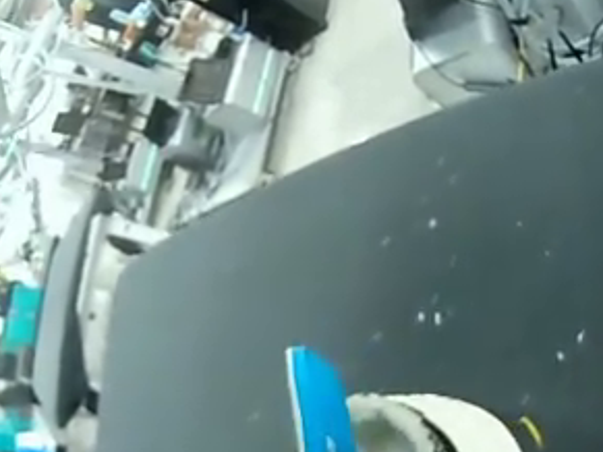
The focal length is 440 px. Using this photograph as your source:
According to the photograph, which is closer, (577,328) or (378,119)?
(577,328)

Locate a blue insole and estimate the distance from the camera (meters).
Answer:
(320,434), 0.089 meters

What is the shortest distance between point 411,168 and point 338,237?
0.184 feet

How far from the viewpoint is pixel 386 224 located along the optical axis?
215mm

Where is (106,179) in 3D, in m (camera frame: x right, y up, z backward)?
(-1.530, 0.429, -3.232)

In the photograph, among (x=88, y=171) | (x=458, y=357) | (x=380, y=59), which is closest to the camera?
(x=458, y=357)

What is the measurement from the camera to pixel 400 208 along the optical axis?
0.211m

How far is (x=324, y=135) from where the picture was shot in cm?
168.7

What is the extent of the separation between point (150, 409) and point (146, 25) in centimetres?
236.1

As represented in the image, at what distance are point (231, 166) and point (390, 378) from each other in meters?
1.967

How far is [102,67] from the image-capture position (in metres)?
1.861

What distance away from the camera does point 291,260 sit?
269mm

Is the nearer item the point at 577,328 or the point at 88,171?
the point at 577,328

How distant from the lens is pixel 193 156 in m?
2.281

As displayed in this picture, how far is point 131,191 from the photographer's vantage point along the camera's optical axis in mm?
3135

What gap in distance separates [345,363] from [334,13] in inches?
85.30

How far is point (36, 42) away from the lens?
1482 millimetres

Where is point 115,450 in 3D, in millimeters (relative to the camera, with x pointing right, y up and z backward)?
(-241, -266, -459)
